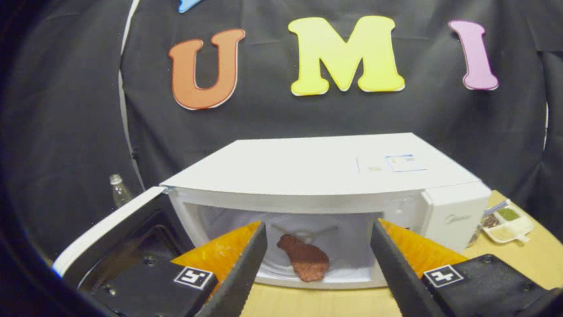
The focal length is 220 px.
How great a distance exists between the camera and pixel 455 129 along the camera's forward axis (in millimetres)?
506

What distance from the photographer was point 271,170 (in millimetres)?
280

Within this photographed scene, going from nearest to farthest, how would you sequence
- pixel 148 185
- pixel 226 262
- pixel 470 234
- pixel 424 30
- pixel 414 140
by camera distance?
1. pixel 226 262
2. pixel 470 234
3. pixel 414 140
4. pixel 424 30
5. pixel 148 185

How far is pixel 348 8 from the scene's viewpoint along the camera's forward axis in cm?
50.5

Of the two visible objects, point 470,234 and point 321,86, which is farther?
point 321,86

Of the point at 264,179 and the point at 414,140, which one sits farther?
the point at 414,140

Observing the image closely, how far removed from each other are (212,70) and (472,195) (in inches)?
30.08

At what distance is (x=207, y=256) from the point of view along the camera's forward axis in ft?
0.34

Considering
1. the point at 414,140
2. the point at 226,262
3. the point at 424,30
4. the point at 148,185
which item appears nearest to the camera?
the point at 226,262

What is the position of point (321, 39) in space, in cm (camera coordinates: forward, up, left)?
(56.3, 42.8, -11.7)

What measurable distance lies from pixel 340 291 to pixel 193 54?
2.950ft

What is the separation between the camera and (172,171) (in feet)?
2.57

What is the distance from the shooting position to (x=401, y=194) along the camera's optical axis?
184 millimetres

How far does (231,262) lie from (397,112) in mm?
630

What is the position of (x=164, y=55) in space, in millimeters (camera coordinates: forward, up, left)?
(656, 448, 494)

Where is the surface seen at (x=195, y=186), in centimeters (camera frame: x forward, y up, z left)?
(24.0, -4.0, 10.5)

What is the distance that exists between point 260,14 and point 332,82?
1.264 feet

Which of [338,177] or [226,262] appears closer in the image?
[226,262]

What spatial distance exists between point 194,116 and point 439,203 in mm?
745

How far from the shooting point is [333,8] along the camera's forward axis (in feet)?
1.70

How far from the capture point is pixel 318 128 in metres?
0.63

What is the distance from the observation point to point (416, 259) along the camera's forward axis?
0.269ft

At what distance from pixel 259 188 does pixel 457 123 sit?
0.66 m
